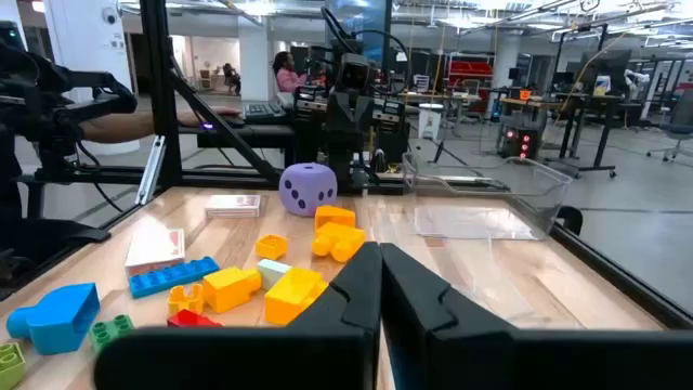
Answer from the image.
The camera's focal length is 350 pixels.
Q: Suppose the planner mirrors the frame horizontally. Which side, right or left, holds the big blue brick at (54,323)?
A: right
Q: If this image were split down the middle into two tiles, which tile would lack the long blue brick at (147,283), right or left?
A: right
